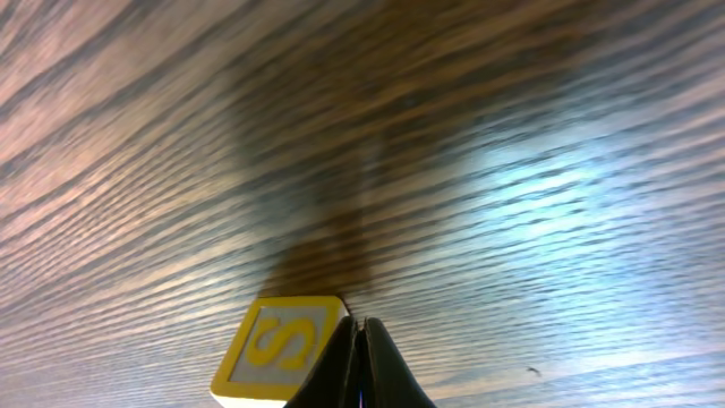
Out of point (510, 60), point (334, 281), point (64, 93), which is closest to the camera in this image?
point (510, 60)

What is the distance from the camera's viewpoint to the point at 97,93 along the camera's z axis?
0.08m

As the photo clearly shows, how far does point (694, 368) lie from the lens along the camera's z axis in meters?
0.10

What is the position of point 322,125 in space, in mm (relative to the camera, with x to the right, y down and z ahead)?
(-7, -15, 71)

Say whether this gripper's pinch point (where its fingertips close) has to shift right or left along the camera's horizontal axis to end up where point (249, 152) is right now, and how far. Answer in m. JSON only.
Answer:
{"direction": "left", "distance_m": 0.023}

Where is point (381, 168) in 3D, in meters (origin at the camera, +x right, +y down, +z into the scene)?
(0.004, -0.007, 0.074)

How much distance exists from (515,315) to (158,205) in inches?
3.82

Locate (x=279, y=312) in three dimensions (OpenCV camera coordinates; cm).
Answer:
(-2.3, 3.1, 10.5)

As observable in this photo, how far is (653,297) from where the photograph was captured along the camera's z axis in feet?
0.27

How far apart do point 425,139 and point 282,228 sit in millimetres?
42

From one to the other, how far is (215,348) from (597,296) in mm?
127

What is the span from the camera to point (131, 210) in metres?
0.10

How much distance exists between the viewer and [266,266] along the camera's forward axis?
0.333 feet

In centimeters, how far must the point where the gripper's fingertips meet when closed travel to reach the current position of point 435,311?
2.2

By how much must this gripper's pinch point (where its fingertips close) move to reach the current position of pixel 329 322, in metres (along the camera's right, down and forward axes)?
(-0.008, -0.003, 0.003)

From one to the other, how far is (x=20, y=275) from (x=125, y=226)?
68mm

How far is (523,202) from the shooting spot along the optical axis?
0.07 m

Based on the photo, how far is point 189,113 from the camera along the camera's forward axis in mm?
75

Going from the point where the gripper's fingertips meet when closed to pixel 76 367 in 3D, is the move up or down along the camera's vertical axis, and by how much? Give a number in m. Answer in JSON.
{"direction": "down", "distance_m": 0.048}

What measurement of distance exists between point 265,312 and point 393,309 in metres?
0.04

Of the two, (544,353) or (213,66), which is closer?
(213,66)

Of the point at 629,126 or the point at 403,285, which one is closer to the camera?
the point at 629,126

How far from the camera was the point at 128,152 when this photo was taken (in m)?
0.08

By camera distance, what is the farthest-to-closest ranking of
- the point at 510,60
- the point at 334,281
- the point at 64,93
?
the point at 334,281
the point at 64,93
the point at 510,60

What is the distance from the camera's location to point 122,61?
0.07m

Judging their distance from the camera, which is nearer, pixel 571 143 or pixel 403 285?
pixel 571 143
